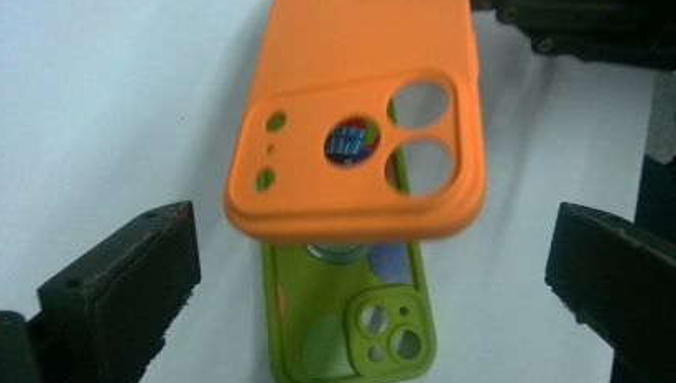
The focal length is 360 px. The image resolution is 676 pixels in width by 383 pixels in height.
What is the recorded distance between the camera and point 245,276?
0.555ft

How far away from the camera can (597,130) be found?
0.224 m

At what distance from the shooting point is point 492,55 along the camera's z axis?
228 millimetres

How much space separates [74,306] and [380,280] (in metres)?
0.130

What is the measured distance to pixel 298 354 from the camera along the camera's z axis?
0.153 meters

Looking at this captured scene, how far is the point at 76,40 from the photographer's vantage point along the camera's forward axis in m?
0.190

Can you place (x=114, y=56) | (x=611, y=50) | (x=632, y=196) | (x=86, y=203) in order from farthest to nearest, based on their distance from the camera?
(x=632, y=196) > (x=114, y=56) > (x=86, y=203) > (x=611, y=50)

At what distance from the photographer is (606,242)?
7.2cm

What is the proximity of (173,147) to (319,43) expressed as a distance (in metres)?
0.104

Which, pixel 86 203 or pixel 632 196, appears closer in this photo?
pixel 86 203

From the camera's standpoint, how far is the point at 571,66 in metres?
0.235

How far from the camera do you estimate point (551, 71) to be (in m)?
0.232

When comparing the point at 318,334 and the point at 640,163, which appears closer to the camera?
the point at 318,334

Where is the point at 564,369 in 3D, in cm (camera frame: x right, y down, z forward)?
(11.5, 9.0, 17.9)

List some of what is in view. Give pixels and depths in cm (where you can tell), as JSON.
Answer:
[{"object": "orange phone case", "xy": [362, 117]}, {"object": "green case", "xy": [346, 331], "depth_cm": 15.8}]

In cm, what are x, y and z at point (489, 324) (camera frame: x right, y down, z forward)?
(7.7, 6.7, 17.9)

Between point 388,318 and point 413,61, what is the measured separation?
0.111 m
